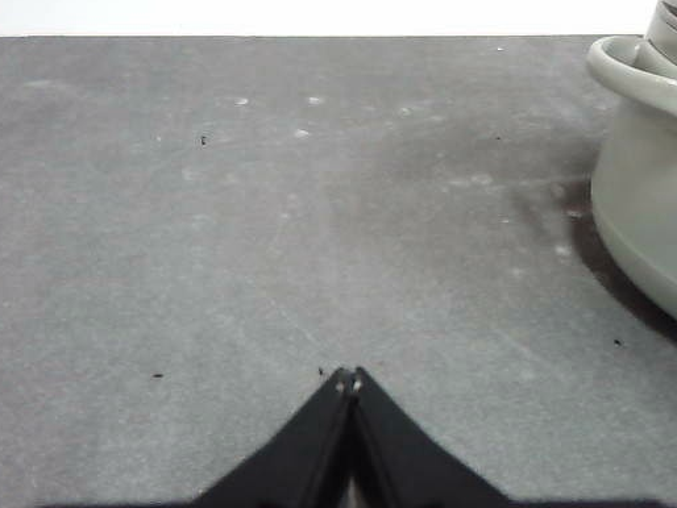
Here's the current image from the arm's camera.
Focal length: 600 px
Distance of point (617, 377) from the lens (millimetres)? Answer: 273
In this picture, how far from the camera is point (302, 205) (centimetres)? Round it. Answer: 39
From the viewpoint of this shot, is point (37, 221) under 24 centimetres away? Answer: no
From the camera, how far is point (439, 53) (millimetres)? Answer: 667
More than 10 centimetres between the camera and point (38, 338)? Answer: yes
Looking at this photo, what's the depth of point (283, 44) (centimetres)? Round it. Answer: 68
